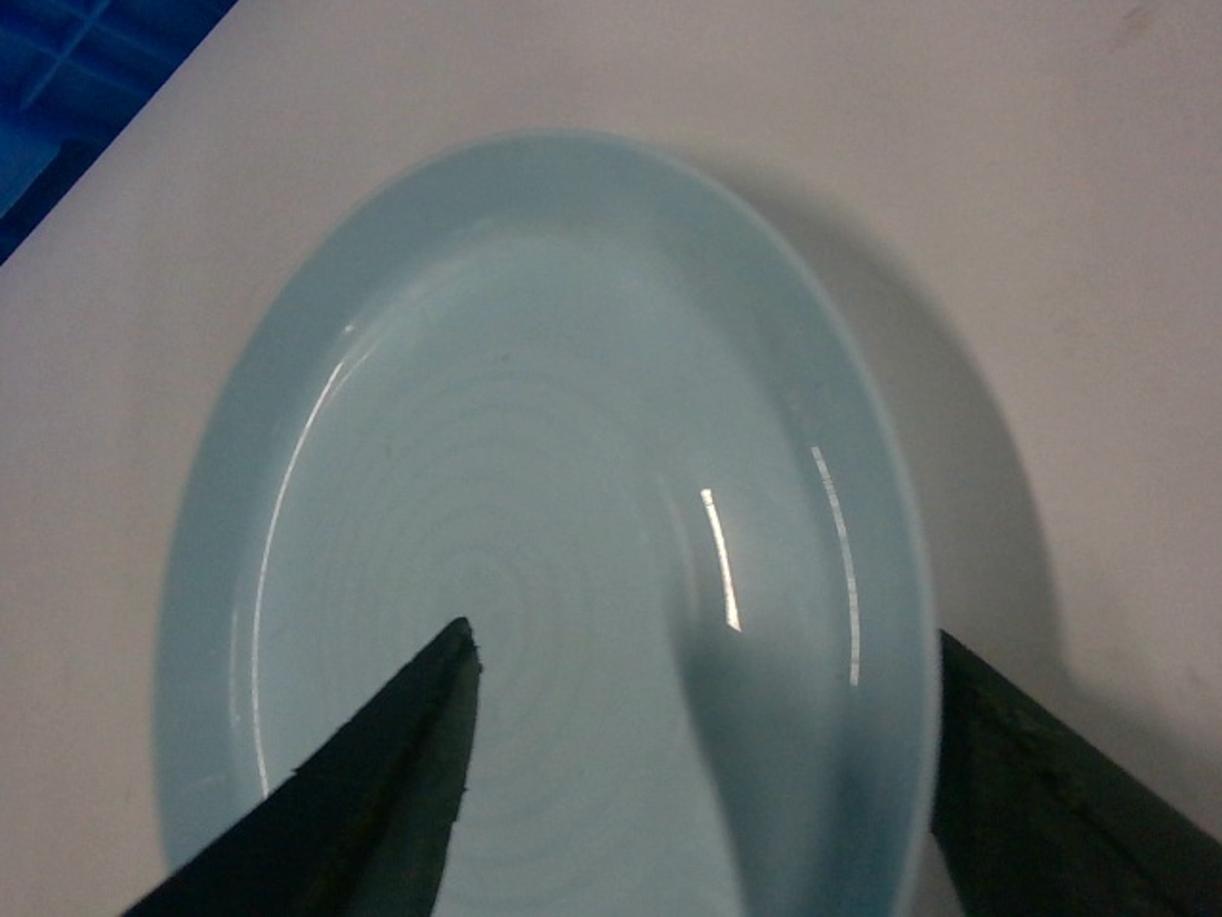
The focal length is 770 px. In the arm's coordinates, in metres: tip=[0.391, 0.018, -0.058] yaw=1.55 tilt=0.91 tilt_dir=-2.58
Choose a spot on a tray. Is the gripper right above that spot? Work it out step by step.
Tray: pixel (537, 461)
Going straight down, the gripper lands at: (759, 643)
Error right in the picture ≈ -0.046 m
Error up in the picture ≈ 0.034 m
Picture right, in the arm's axes = (cos(yaw), sin(yaw)) = (cos(1.55), sin(1.55)) = (0.021, 1.000)
Picture up, in the arm's axes = (-sin(yaw), cos(yaw)) = (-1.000, 0.021)
Move = error right × picture right + error up × picture up = -0.046 × (0.021, 1.000) + 0.034 × (-1.000, 0.021) = (-0.035, -0.045) m
Goal = tip + move = (0.391, 0.018) + (-0.035, -0.045) = (0.356, -0.027) m
Length of the move = √((-0.035)² + (-0.045)²) = 0.057 m
Lined up (within 0.02 m)? 0.057 ≥ 0.02, so no
